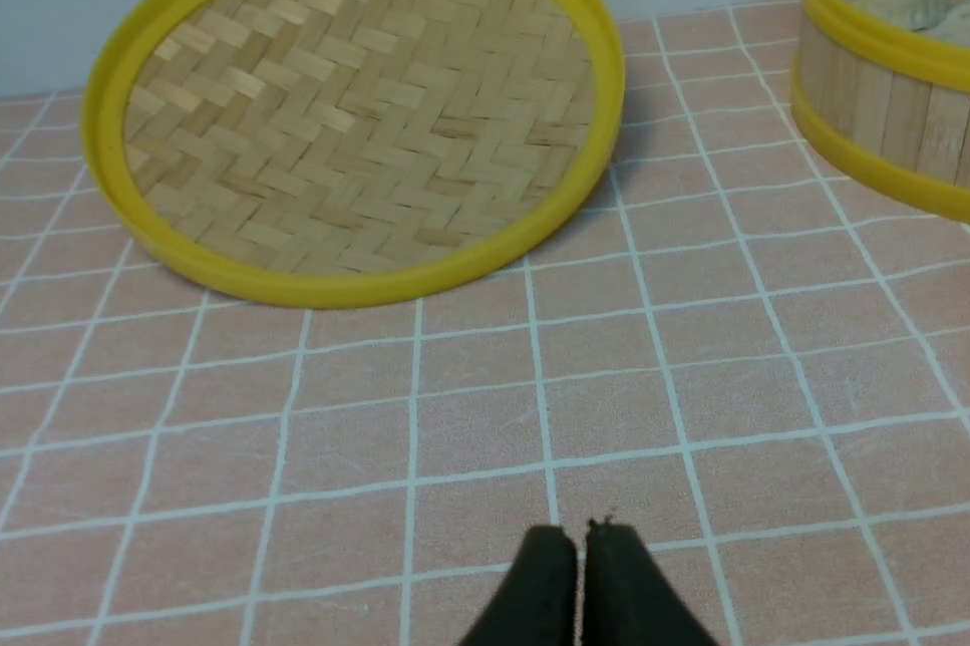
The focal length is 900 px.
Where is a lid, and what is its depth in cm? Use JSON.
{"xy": [354, 144], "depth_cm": 46.0}
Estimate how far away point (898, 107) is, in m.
0.392
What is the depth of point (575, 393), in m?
0.339
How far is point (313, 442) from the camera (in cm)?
33.1
